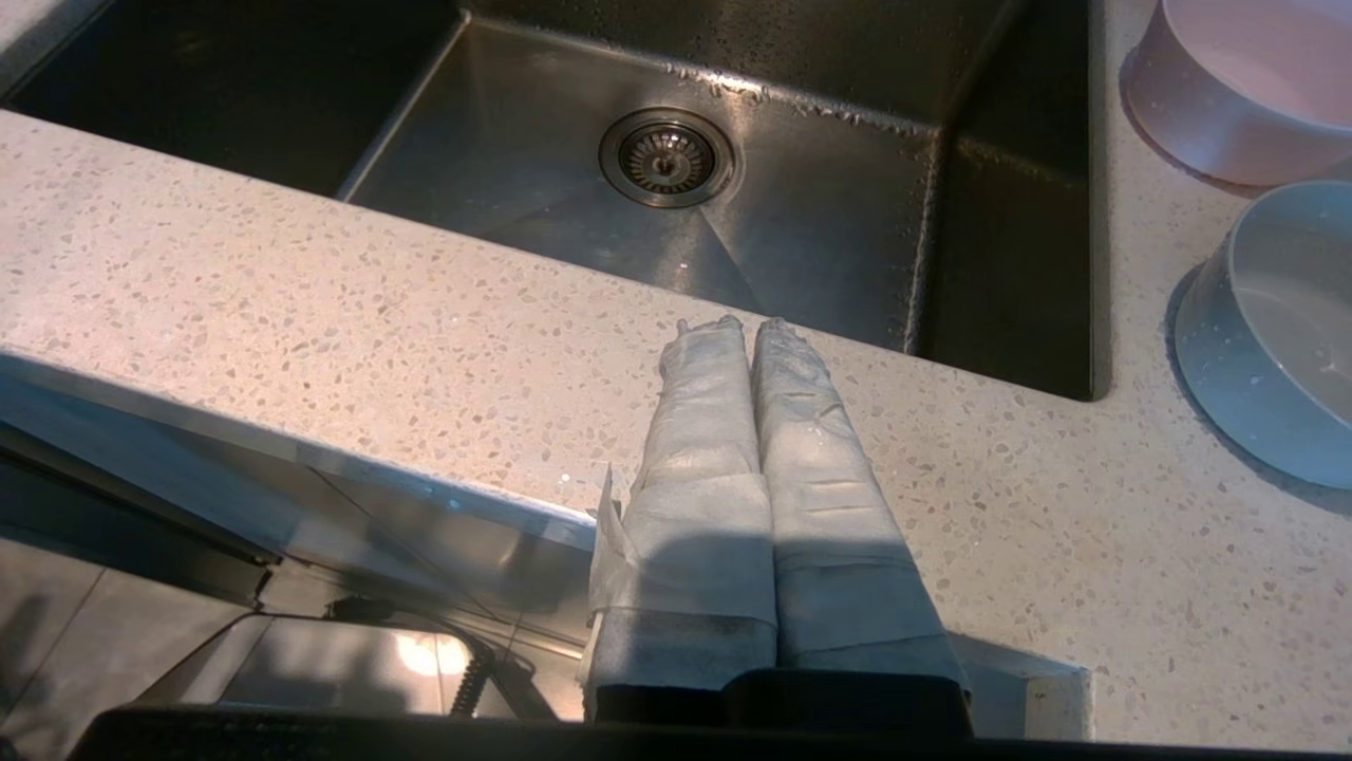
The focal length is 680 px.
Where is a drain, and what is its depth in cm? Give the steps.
Position in the image: (663, 149)
Edge pixels: (600, 158), (732, 158)
Size in the image = 732 - 600 = 132 px
Real size ≈ 11.7 cm
Depth = focal length * real size / size in the image = 680 * 11.7 / 132 = 60.3 cm
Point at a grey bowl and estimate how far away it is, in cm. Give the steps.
Position in the image: (1297, 271)
Edge pixels: (1263, 196), (1263, 461)
Size in the image = 461 - 196 = 265 px
Real size ≈ 10.3 cm
Depth = focal length * real size / size in the image = 680 * 10.3 / 265 = 26.4 cm
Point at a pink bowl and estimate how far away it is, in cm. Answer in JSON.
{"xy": [1241, 61], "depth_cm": 34.7}
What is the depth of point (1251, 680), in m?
0.218
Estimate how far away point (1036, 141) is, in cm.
41.5
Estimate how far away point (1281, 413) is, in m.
0.230
